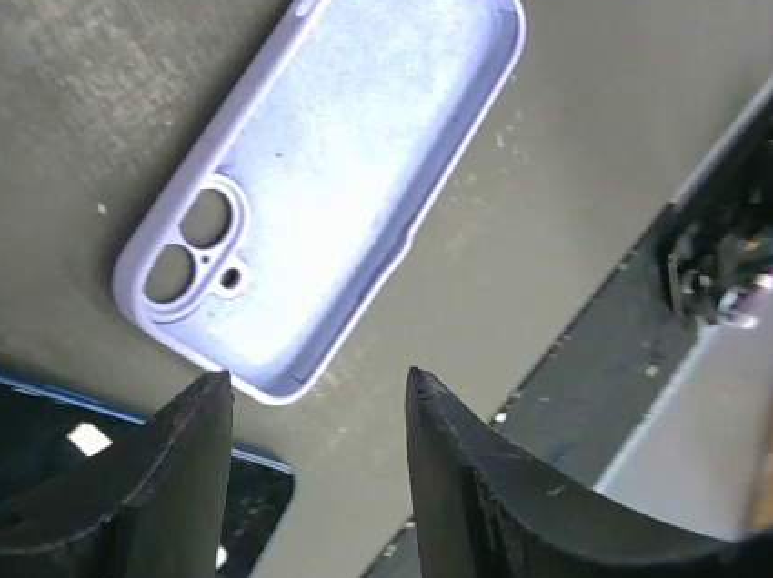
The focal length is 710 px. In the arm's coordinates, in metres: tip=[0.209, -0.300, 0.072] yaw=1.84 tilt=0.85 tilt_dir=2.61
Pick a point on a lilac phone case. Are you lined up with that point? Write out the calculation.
Lilac phone case: pixel (331, 149)
Spot straight below the gripper: (182, 316)
Error right in the picture ≈ 0.053 m
Error up in the picture ≈ 0.040 m
Picture right, in the arm's axes = (cos(yaw), sin(yaw)) = (cos(1.84), sin(1.84)) = (-0.266, 0.964)
Picture up, in the arm's axes = (-sin(yaw), cos(yaw)) = (-0.964, -0.266)
Move = error right × picture right + error up × picture up = 0.053 × (-0.266, 0.964) + 0.040 × (-0.964, -0.266) = (-0.053, 0.040) m
Goal = tip + move = (0.209, -0.300) + (-0.053, 0.040) = (0.156, -0.260) m
Distance to move = √((-0.053)² + 0.040²) = 0.066 m
Lined up (within 0.02 m)? 0.066 ≥ 0.02, so no
